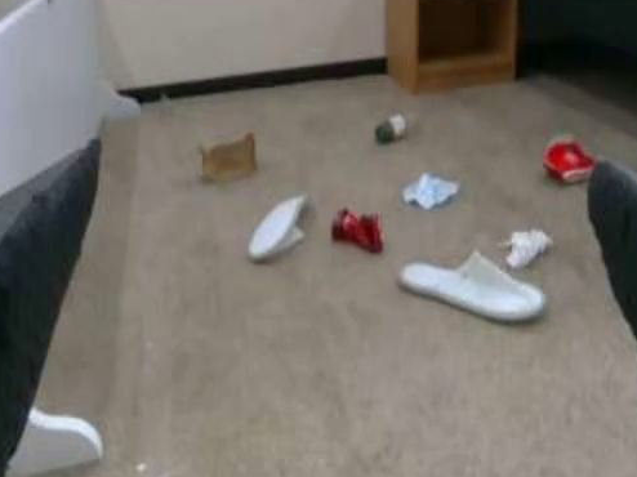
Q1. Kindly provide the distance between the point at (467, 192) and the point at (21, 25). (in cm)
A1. 104.7 centimetres

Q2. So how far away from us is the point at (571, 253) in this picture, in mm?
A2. 1310 millimetres

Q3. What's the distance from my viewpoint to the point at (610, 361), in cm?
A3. 102.2 centimetres

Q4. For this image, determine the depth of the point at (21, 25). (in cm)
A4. 118.5 centimetres

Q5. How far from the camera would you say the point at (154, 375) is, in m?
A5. 1.048 metres

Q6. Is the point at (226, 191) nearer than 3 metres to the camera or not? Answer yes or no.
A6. Yes

